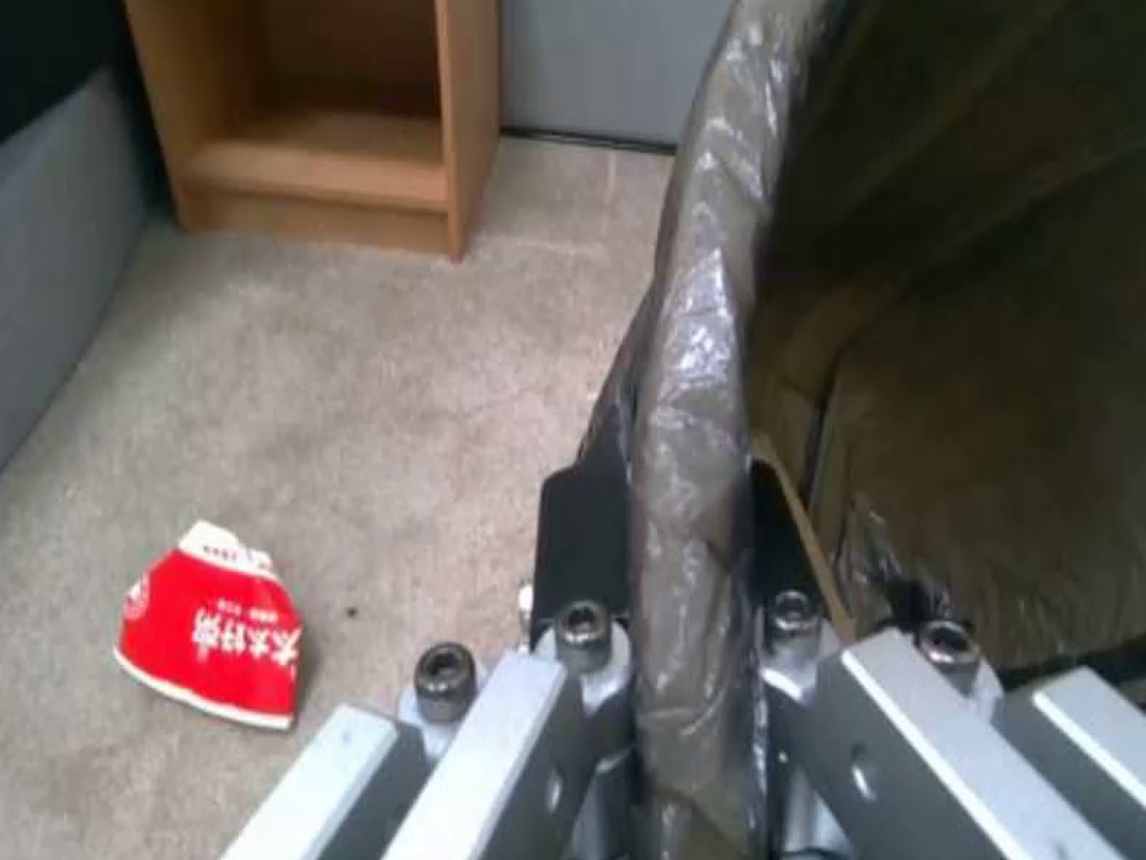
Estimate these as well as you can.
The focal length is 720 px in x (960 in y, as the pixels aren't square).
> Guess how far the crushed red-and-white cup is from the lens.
56.8 centimetres
